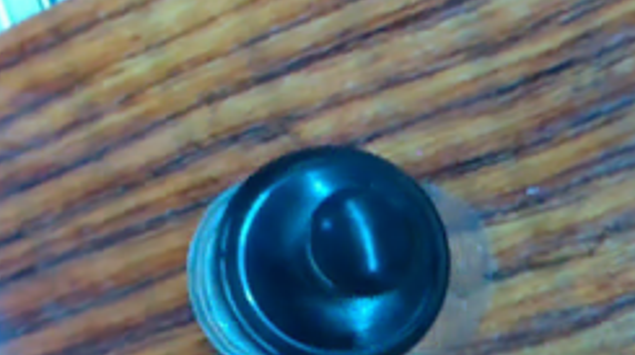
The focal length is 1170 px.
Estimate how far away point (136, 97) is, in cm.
45.8
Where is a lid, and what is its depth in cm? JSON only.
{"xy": [330, 229], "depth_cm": 28.2}
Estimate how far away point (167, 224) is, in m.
0.460
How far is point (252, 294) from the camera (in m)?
0.312
